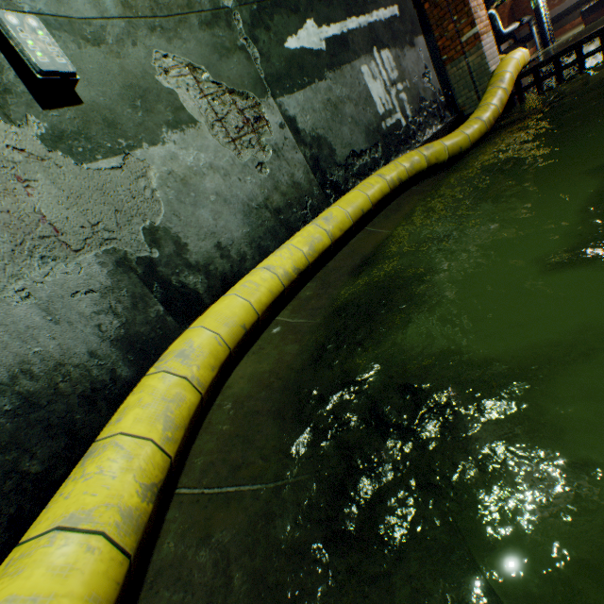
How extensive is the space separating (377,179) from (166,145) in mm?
2662

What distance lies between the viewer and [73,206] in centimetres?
208

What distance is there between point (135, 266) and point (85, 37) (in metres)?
1.88

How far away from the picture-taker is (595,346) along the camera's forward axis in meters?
1.41

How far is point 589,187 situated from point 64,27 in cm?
439

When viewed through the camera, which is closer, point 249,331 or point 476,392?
point 476,392

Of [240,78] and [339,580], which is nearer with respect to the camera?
[339,580]

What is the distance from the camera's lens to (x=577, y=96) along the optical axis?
16.8 feet

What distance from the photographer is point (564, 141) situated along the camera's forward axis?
376 centimetres

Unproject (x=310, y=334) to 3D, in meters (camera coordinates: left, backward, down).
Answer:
(-0.07, -2.64, 0.28)

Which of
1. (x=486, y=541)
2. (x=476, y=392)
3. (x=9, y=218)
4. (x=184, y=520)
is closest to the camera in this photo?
(x=486, y=541)

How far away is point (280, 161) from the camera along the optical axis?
147 inches

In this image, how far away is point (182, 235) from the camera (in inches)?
108

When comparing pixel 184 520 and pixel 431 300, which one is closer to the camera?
pixel 184 520

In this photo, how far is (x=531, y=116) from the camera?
16.8 ft

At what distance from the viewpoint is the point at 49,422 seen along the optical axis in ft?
5.01

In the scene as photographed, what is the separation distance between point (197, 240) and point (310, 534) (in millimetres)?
2455

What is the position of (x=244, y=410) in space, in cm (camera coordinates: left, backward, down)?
(39, -204, 73)

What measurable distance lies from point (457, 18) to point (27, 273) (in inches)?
308

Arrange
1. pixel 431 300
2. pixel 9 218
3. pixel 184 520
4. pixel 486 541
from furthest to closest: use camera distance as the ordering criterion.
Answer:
pixel 431 300, pixel 9 218, pixel 184 520, pixel 486 541

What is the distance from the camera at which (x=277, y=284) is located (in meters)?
2.89

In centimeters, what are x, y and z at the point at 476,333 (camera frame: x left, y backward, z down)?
(-109, -190, 20)

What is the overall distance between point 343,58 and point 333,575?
18.7 ft
